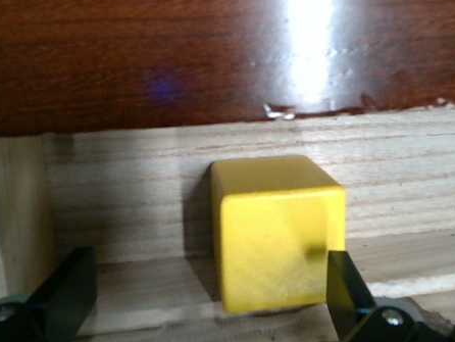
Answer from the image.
<question>whats the distance to the block from the gripper fingers
Use millimetres.</question>
<answer>Looks like 37 mm.</answer>
